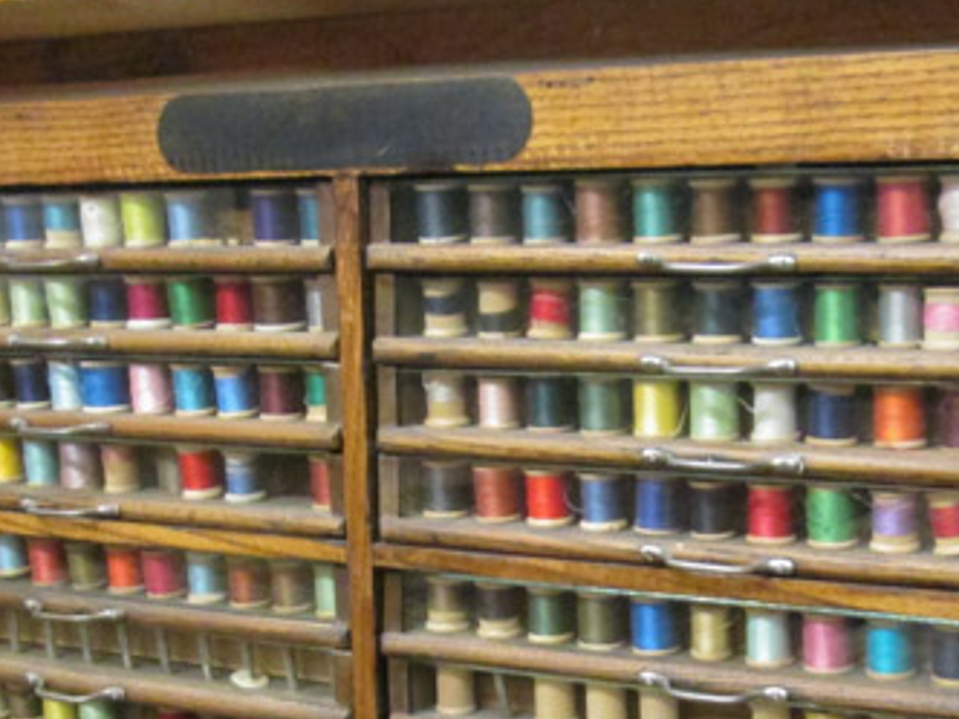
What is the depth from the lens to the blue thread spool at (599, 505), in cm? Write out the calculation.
Edge pixels: (602, 472), (602, 532)
Real span parallel to the image plane ≈ 3.6 cm
Span in the image = 532 - 472 = 60 px
Focal length ≈ 1730 px
Distance from the camera = focal length · real span / span in the image = 1730 · 3.6 / 60 = 103.8 cm
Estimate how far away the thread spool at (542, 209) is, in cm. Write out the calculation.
Edge pixels: (545, 181), (545, 244)
Real span parallel to the image plane ≈ 3.8 cm
Span in the image = 244 - 181 = 63 px
Distance from the camera = focal length · real span / span in the image = 1730 · 3.8 / 63 = 104.3 cm
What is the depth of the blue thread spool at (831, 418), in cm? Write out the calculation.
Edge pixels: (831, 387), (831, 443)
Real span parallel to the image plane ≈ 3.2 cm
Span in the image = 443 - 387 = 56 px
Distance from the camera = focal length · real span / span in the image = 1730 · 3.2 / 56 = 98.9 cm
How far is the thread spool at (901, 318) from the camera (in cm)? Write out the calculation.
Edge pixels: (898, 283), (898, 346)
Real span parallel to the image plane ≈ 3.5 cm
Span in the image = 346 - 283 = 63 px
Distance from the camera = focal length · real span / span in the image = 1730 · 3.5 / 63 = 96.1 cm
